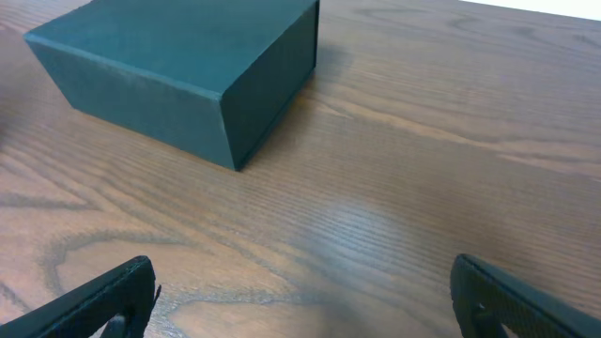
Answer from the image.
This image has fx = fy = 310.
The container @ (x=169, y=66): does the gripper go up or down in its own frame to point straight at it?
up
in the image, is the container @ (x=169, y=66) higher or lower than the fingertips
higher
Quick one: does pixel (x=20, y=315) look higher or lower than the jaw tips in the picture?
lower
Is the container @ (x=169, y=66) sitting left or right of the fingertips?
left
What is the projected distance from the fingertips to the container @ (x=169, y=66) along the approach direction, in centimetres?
16.6
